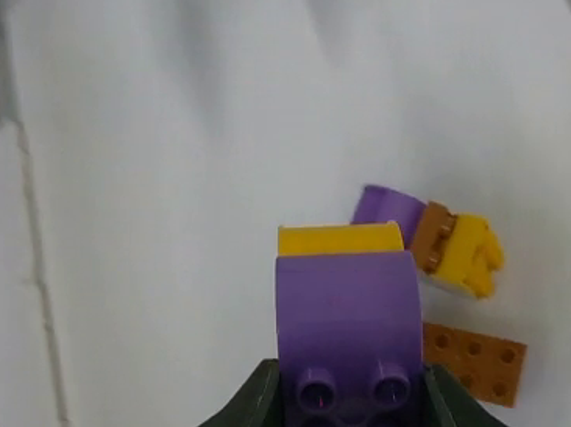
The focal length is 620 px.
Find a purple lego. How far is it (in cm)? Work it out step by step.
Location: (348, 307)
Endpoints: (280, 373), (422, 366)
Apparent size = √((422 - 280)² + (373 - 366)²) = 142 px
Physical size ≈ 3.1 cm
Distance from the camera = focal length · physical size / apparent size = 620 · 3.1 / 142 = 13.5 cm
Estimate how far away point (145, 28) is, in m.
0.42
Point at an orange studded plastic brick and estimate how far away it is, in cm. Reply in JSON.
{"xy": [487, 362], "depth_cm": 29.1}
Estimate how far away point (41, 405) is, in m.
0.40
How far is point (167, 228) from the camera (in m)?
0.39
